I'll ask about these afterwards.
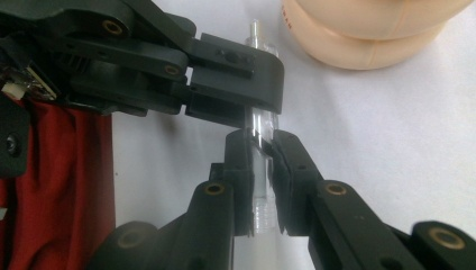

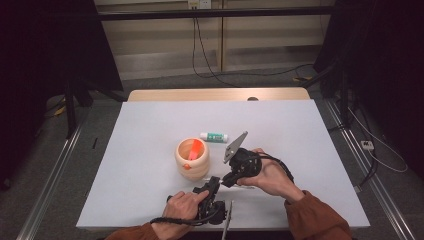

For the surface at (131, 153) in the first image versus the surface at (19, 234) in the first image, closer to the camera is the surface at (131, 153) in the first image.
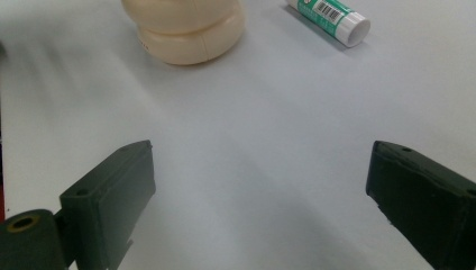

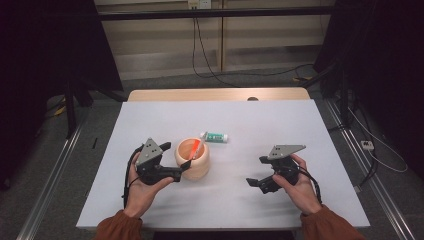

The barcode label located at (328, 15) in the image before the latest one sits 8.5 inches from the camera.
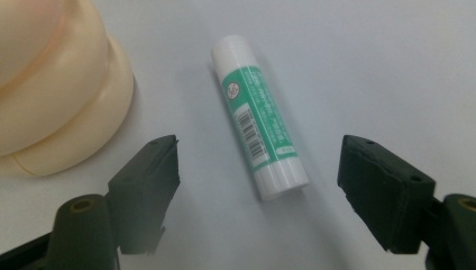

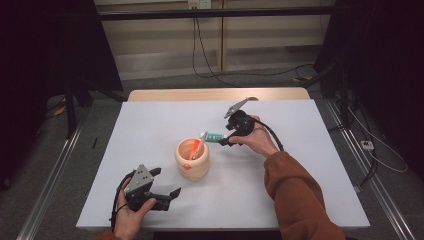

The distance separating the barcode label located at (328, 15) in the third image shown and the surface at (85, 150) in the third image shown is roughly 9.1 inches.
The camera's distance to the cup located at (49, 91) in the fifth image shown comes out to 3.9 inches.
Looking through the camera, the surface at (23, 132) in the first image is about 4.3 inches away.
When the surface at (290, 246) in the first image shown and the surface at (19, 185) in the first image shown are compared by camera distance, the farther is the surface at (19, 185) in the first image shown.
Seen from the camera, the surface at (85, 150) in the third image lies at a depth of 7.3 inches.
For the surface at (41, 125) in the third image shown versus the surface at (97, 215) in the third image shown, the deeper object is the surface at (41, 125) in the third image shown.
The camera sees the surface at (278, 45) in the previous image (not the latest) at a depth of 6.8 inches.
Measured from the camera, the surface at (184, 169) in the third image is 6.6 inches away.
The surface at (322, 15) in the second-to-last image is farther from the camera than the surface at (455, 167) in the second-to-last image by 1.8 inches.
